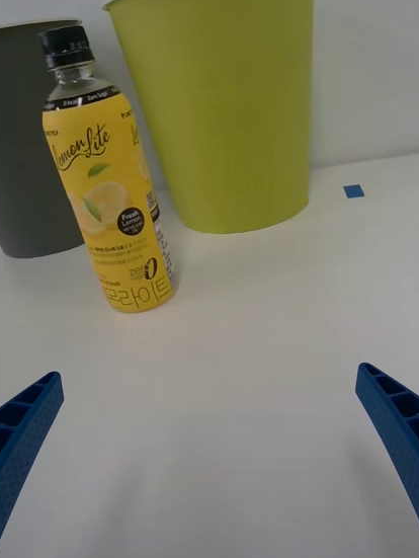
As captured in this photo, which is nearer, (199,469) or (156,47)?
(199,469)

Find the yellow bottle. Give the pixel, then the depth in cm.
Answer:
(110,209), 28.1 cm

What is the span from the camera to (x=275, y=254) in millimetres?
371

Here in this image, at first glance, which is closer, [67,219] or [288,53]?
[288,53]

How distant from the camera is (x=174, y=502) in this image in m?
0.191

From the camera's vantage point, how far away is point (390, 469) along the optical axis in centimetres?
18.5

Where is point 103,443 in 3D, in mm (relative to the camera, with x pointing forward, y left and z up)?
(227, 60, -93)

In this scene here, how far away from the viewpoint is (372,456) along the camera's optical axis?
191mm

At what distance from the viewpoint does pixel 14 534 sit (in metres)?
0.193

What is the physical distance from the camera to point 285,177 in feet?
1.324

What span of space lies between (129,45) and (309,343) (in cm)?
30.4

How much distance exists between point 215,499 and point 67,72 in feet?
0.871

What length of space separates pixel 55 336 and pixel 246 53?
28.3 cm

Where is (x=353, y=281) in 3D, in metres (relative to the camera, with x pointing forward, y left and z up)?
(0.313, -0.114, -0.001)

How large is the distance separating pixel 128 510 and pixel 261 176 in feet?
0.999

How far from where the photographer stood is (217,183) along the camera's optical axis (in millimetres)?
395

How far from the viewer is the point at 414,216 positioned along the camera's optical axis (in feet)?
1.258

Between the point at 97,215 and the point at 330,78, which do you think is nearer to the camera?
the point at 97,215
